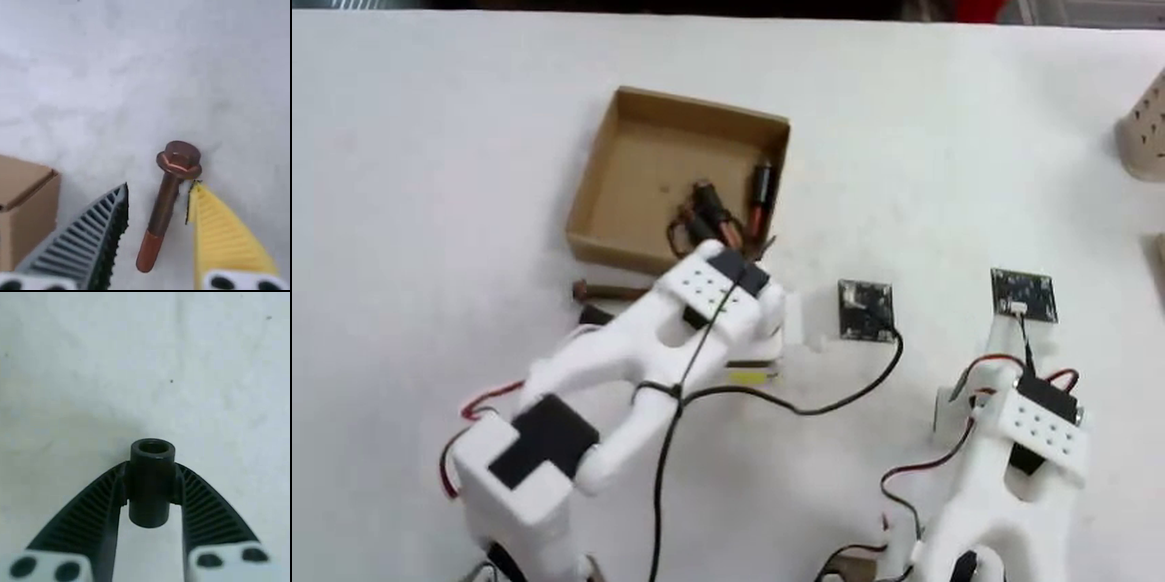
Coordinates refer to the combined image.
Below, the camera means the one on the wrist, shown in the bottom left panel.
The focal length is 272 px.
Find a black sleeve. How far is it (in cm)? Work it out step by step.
Pixel: (151, 482)
Edge pixels: (148, 528), (153, 438)
Apparent size = √((153 − 148)² + (528 − 438)²) = 90 px
True size ≈ 4.3 cm
Depth = focal length × true size ÷ apparent size = 272 × 4.3 ÷ 90 = 13.0 cm
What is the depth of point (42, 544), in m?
0.084
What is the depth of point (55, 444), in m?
0.157
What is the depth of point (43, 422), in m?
0.153
